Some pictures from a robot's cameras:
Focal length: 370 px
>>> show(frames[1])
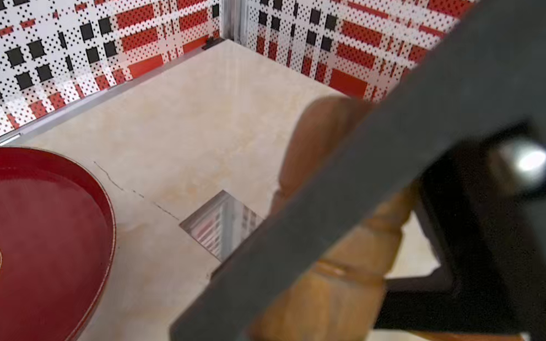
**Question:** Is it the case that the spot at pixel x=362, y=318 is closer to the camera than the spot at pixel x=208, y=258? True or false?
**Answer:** true

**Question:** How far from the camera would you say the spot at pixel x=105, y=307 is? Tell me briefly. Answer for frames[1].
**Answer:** Depth: 31.7 cm.

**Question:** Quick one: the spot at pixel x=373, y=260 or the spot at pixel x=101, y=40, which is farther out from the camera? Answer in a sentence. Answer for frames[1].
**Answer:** The farther one is the spot at pixel x=101, y=40.

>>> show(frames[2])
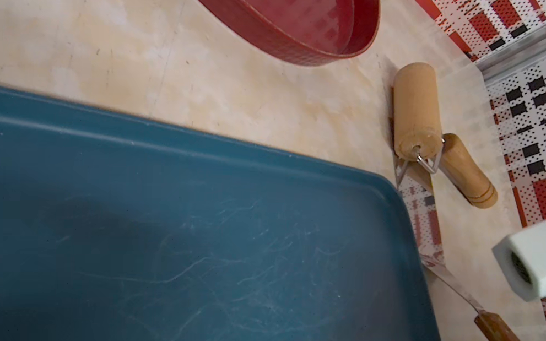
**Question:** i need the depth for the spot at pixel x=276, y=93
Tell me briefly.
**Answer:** 28.2 cm from the camera.

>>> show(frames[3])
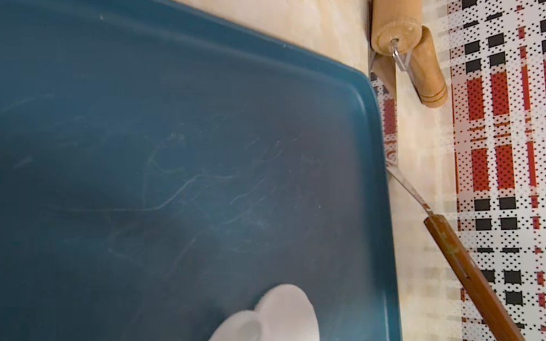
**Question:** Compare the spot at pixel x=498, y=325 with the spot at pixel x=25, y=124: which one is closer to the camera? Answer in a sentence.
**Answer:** That's the spot at pixel x=25, y=124.

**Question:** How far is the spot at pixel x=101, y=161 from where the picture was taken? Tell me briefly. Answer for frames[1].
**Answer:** Looks like 45.3 cm.

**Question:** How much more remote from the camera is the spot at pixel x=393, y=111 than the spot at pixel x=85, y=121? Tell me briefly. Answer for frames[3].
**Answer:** Roughly 28.7 cm.

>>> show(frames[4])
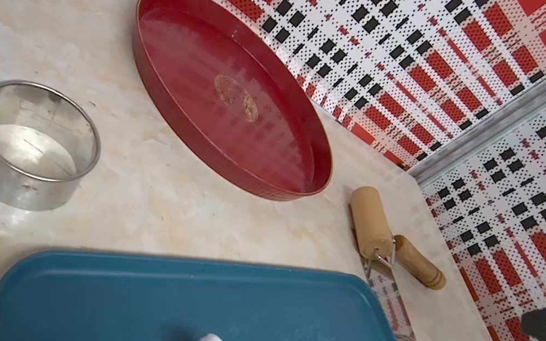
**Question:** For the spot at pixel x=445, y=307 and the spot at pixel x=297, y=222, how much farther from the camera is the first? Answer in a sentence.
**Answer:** That's about 16.3 cm.

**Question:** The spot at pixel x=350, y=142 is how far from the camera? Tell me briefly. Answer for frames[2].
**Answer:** Approximately 33.3 cm.

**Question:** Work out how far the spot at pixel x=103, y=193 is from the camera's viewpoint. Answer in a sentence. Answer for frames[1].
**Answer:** That's 38.2 cm.

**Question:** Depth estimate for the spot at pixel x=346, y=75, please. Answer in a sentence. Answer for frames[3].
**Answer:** I'd say 28.8 cm.

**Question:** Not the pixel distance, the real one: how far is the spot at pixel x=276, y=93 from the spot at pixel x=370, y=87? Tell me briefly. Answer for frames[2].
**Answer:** About 15.1 cm.

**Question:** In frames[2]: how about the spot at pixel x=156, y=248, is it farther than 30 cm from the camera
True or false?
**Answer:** false

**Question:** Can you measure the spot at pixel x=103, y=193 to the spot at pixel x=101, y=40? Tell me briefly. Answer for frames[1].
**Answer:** Roughly 30.1 cm.

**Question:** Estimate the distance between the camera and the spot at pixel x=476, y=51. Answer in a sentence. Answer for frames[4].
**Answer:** It's about 75.0 cm away.

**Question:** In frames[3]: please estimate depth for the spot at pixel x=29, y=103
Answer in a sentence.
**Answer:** I'd estimate 10.2 cm.

